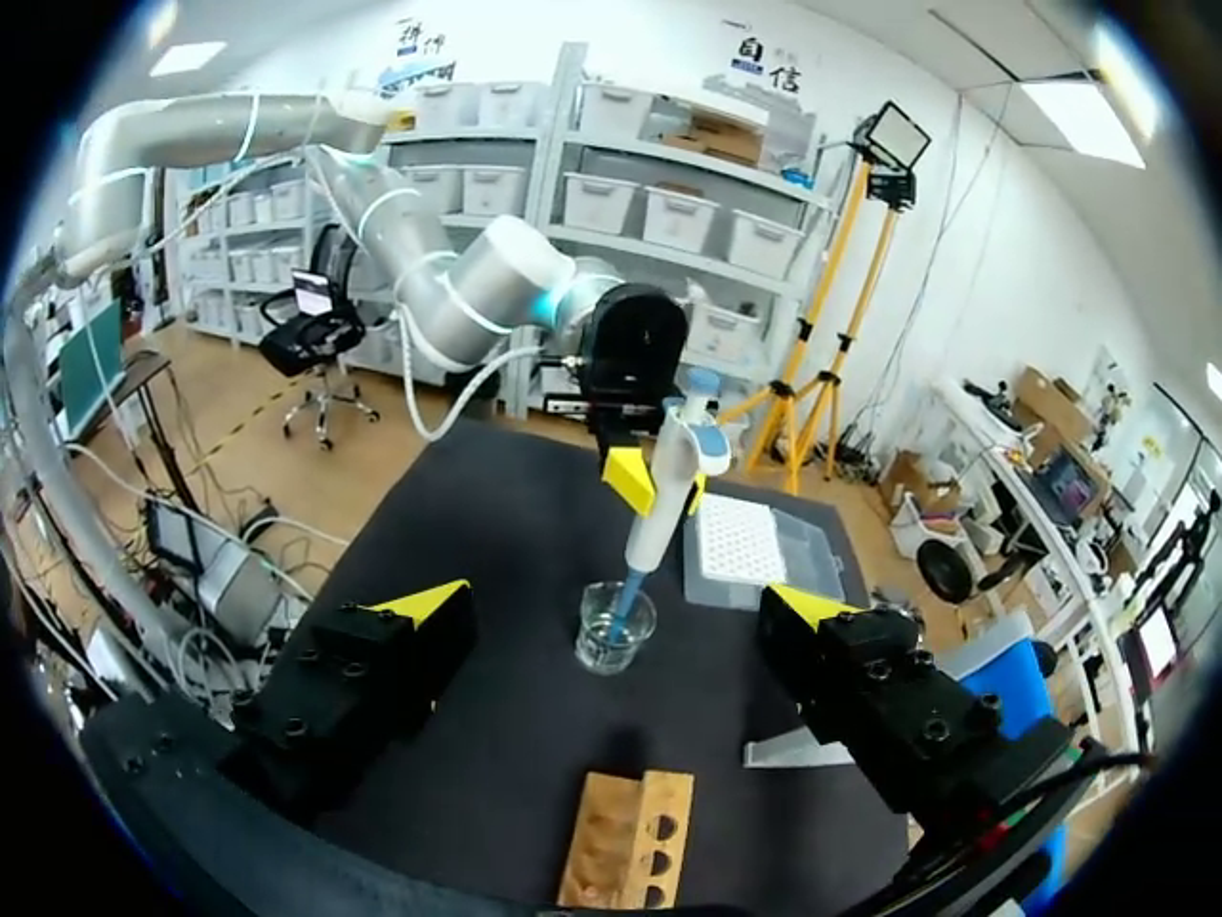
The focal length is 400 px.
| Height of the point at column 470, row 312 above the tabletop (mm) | 248 |
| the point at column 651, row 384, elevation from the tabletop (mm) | 249 |
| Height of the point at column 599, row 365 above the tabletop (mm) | 258 |
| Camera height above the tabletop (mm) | 385 |
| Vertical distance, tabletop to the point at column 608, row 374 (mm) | 253 |
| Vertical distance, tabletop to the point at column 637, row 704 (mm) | 0 |
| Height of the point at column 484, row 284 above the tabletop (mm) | 278 |
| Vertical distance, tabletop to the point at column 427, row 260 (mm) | 288 |
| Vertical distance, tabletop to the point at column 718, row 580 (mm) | 52 |
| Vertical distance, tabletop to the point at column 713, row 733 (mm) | 0 |
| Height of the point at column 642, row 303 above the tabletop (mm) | 310 |
